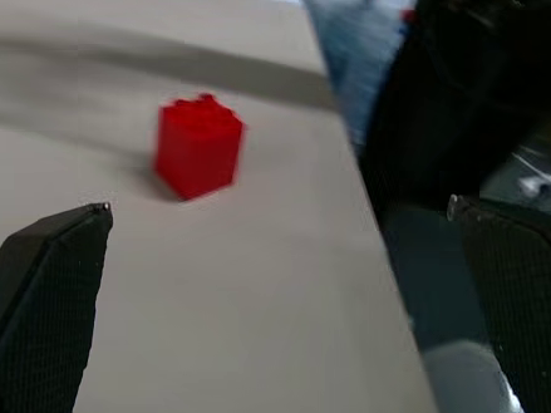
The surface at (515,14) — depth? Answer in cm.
30.6 cm

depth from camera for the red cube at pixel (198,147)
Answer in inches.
8.7 in

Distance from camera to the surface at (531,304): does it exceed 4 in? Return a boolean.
false

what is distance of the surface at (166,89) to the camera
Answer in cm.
31.9 cm

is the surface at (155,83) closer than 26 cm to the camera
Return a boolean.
false

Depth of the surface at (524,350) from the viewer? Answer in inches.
3.2 in

